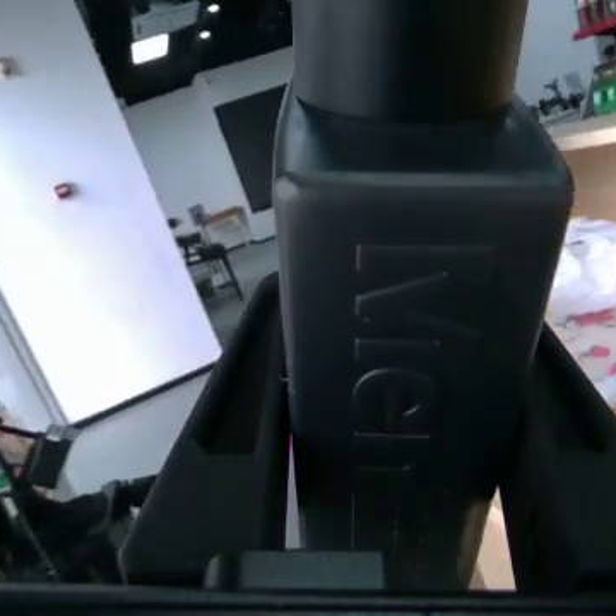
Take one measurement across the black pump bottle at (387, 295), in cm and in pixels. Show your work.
True span ≈ 3.3 cm
Edges: (283, 295), (546, 295)
Span in pixels = 546 - 283 = 263 px
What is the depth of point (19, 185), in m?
3.123
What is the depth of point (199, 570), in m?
0.064
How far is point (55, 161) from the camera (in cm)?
315.8
